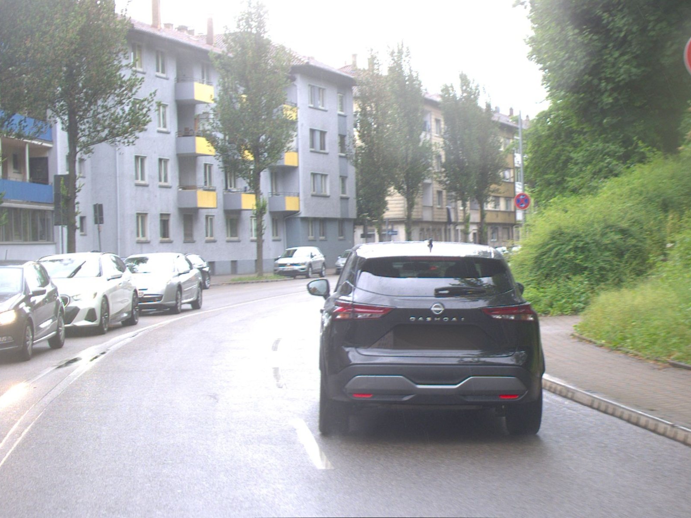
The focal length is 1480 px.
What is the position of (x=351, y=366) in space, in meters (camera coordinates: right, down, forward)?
(0.04, 0.80, 11.12)

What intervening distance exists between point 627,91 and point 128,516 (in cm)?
3501

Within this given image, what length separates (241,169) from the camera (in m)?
70.1

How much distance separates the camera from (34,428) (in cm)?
1289

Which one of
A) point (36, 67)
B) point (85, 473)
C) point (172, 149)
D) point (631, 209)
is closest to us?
point (85, 473)

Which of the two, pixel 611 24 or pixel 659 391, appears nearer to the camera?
pixel 659 391

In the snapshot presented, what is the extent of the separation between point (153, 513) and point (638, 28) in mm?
34044

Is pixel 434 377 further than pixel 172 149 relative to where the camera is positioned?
No

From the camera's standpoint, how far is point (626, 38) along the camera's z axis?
42159 mm

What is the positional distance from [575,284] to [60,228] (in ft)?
122

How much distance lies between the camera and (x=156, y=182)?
71511mm

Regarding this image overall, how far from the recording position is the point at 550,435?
37.1 feet

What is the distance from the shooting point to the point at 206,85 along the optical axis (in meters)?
74.6

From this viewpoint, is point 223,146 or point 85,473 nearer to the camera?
point 85,473

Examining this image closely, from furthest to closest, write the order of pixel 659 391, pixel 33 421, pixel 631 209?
pixel 631 209 > pixel 659 391 > pixel 33 421

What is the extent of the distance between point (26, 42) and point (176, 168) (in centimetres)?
3288

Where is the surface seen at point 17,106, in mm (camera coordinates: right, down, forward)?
(-9200, -4252, 41633)

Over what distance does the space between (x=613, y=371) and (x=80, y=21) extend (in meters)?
27.8

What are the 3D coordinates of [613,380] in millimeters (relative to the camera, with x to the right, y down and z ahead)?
(2931, 1326, 16145)

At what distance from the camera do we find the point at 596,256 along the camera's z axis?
29.5 metres

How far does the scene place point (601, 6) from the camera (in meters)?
41.7

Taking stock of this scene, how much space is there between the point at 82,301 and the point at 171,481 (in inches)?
661

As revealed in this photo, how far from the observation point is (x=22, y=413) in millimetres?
14187
